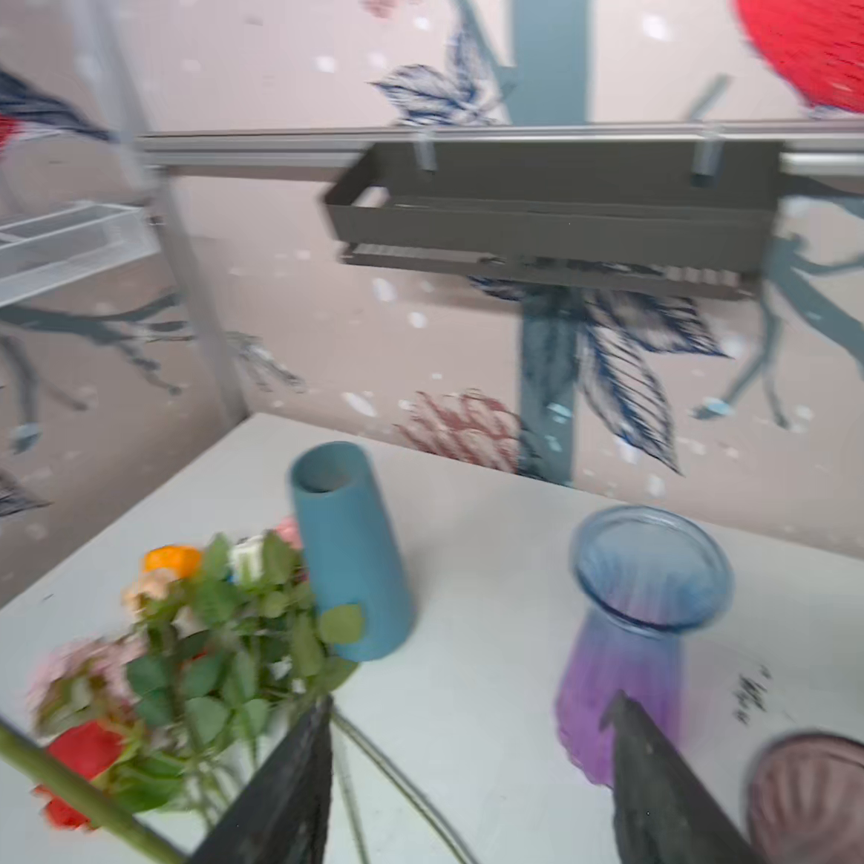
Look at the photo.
Prompt: If this photo were flipped upside down, would the dark pink ribbed vase at <859, 810> appear below the teal vase at <351, 548>? Return JSON.
Response: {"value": "no"}

Prompt: To move the dark pink ribbed vase at <859, 810> toward the middle of the image, do I slide it left or right? Return JSON.
Response: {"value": "left"}

Prompt: Reading the scene left to right like a line of text, which comes first, the teal vase at <351, 548> or the dark pink ribbed vase at <859, 810>? Return JSON.
Response: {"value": "the teal vase"}

Prompt: If the teal vase at <351, 548> were perfectly sharp in this shot, would any blur on the dark pink ribbed vase at <859, 810> come from it being in front of the focus or behind the focus? Return JSON.
Response: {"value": "in front of the focus"}

